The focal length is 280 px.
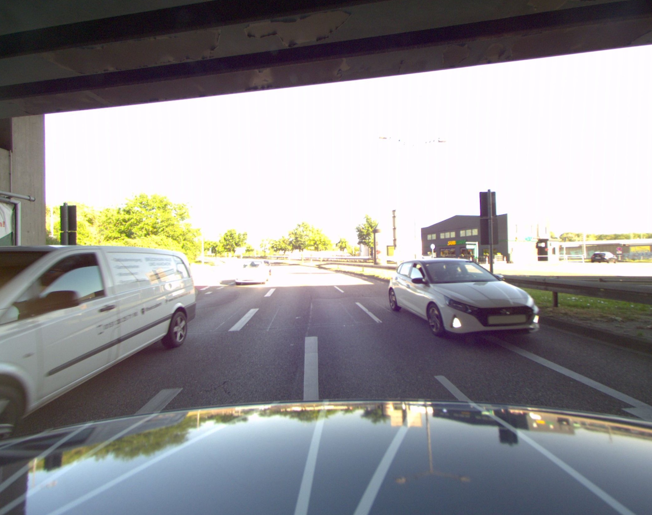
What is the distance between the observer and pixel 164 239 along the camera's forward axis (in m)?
45.2

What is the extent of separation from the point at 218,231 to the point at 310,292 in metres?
58.2

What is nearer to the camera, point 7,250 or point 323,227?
point 7,250

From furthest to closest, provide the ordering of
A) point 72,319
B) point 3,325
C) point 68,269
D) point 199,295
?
point 199,295 > point 68,269 > point 72,319 > point 3,325

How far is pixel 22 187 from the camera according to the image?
7799 millimetres

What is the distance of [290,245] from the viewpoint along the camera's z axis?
237 ft

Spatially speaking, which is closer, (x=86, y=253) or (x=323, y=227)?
(x=86, y=253)

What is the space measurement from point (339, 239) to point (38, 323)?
64772mm

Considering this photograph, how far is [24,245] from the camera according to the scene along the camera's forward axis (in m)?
7.81

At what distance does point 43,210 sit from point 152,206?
169 ft

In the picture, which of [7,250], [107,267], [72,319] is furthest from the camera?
[7,250]

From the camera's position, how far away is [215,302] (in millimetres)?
11920

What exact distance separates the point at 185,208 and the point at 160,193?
7.56 metres

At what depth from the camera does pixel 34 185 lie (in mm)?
8134

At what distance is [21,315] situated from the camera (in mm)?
2541

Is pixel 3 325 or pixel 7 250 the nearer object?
pixel 3 325

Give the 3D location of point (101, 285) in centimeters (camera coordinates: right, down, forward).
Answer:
(-293, 36, 360)

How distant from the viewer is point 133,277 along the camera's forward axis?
13.9 ft

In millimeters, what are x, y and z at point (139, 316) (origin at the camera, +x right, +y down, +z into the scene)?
(-2845, 885, 4197)

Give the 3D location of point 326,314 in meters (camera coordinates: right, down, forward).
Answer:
(-0.09, 1.69, 8.26)

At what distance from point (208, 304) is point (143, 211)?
57460 millimetres

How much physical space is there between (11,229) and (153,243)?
40128 millimetres

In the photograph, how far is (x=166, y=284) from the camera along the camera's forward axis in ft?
17.0
